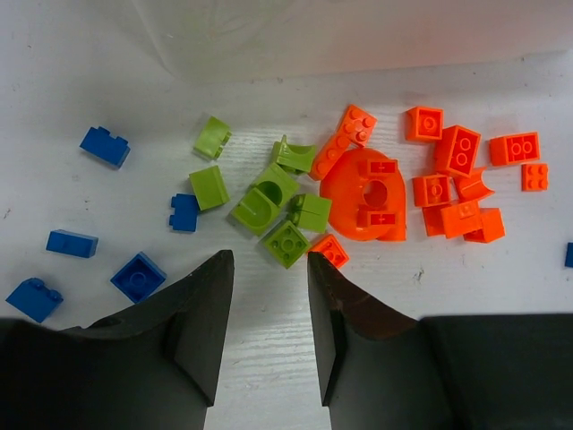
After img = np.flipud(img), which side of the green brick at pixel (208, 183) is the small orange brick at pixel (534, 174) on, left or right?
Right.
If the small blue brick at pixel (32, 299) tows the small orange brick at pixel (534, 174) behind it, which way is the pair heading in the image, right or left?
Left.
A vertical line sweeps across the photo from left to right. Which does it reach last, the green brick at pixel (208, 183) or the small blue brick at pixel (32, 299)?
The green brick.
